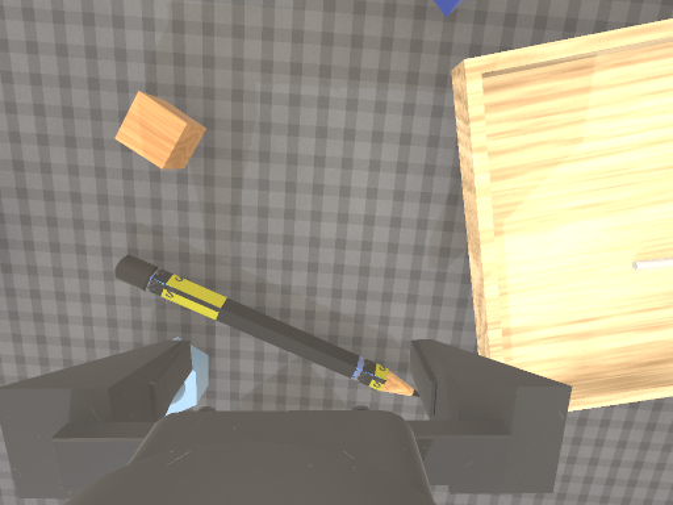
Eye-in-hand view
Query: How far must I push the gripper forward so the fingertips line up with the cube at column 159, row 132?
Result: 0.7 centimetres
Query: Would you say the pencil at column 258, row 325 is left or right of the gripper?
(A) right
(B) left
Result: B
Query: Up-down offset from the TCP line to the cube at column 159, row 132, per the wrist camera?
(A) down 7.6 centimetres
(B) up 7.6 centimetres
Result: B
